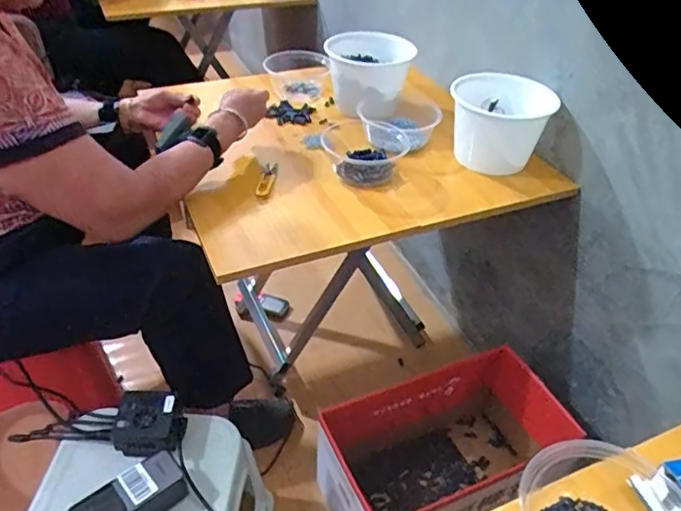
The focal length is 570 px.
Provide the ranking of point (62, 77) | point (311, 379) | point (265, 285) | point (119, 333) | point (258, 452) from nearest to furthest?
point (119, 333) < point (258, 452) < point (311, 379) < point (265, 285) < point (62, 77)

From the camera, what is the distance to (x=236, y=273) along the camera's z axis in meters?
0.752

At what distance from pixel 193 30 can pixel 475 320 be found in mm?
1541

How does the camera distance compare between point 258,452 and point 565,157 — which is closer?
point 565,157

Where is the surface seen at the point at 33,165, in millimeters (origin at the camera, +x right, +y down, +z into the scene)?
(-400, -117, 736)

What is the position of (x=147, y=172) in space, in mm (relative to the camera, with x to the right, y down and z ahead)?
(-281, -121, 823)

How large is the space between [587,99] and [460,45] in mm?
347

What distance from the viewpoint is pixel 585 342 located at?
0.985m

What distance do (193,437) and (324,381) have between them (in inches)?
18.81

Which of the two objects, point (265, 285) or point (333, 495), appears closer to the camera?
point (333, 495)

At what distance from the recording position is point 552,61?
3.032 ft

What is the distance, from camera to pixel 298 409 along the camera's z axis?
1.157m

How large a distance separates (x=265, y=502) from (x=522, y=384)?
0.485 m

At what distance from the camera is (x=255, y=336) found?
140.7cm

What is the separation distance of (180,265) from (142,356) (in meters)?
0.516

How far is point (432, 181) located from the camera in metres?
0.935

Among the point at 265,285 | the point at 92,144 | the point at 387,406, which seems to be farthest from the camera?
the point at 265,285

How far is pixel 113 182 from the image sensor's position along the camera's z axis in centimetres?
80.0

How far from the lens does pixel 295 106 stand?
116.7 cm

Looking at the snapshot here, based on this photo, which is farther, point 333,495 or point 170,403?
point 333,495

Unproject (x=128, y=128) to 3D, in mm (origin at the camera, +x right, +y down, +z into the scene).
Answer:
(-388, -232, 1038)

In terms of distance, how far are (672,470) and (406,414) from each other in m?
0.561

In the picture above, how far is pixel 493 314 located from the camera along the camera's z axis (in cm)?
125.4
